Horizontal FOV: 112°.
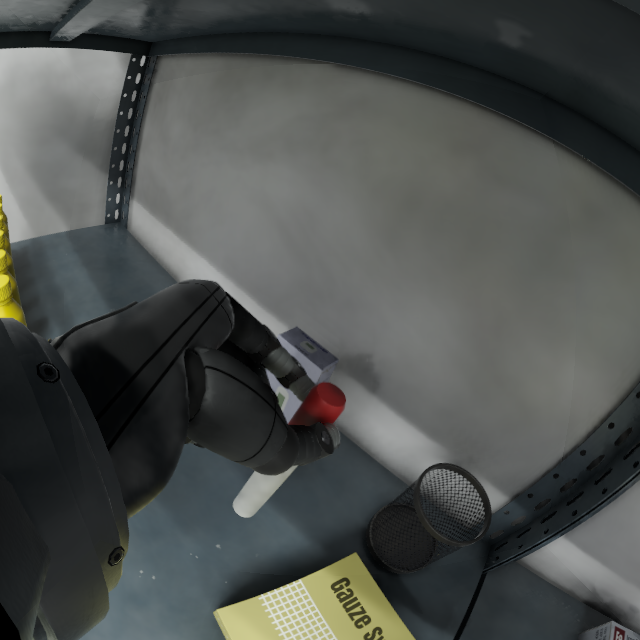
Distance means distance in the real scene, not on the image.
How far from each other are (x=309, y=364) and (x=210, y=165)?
32.5cm

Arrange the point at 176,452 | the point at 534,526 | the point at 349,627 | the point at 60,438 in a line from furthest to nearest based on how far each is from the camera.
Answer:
1. the point at 534,526
2. the point at 349,627
3. the point at 176,452
4. the point at 60,438

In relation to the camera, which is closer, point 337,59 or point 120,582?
point 120,582

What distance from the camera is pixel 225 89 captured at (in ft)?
1.15

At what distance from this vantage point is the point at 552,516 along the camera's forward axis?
9.22 inches

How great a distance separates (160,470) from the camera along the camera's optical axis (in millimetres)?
56

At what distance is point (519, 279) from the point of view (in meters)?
0.23

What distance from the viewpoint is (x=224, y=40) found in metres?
0.32

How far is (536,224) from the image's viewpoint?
0.679 ft

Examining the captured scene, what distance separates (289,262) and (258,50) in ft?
0.89

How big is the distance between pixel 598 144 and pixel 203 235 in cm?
48.0

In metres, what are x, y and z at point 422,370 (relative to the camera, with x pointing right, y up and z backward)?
(0.100, -0.049, -0.304)

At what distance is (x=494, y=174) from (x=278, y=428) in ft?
0.80

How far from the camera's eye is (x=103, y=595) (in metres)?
0.03

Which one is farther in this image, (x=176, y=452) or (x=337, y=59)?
(x=337, y=59)

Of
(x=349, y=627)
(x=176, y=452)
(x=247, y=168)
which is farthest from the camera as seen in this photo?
(x=247, y=168)

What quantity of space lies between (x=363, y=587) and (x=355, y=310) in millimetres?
258

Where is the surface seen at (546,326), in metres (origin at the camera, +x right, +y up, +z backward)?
(0.185, -0.005, -0.222)

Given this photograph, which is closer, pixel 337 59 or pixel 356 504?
pixel 337 59

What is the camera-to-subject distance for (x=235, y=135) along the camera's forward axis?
36.1 centimetres

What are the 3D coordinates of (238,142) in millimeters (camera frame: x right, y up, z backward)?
(-103, 224, -362)

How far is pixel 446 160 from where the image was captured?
0.770 feet

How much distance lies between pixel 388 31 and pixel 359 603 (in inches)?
17.54
